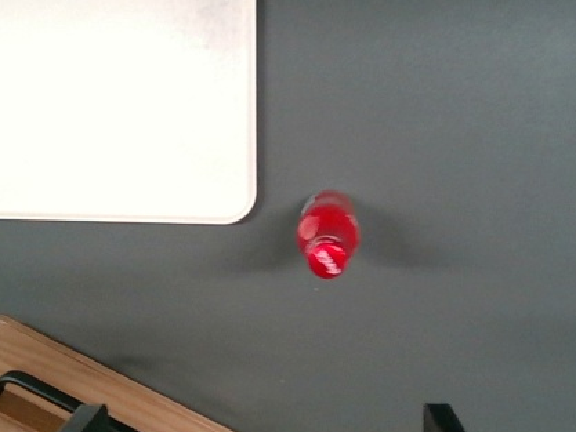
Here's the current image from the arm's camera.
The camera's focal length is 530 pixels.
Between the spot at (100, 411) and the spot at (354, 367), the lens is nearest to the spot at (100, 411).
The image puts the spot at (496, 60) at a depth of 51.3 centimetres.
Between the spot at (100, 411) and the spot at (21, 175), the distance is 48.4 centimetres.
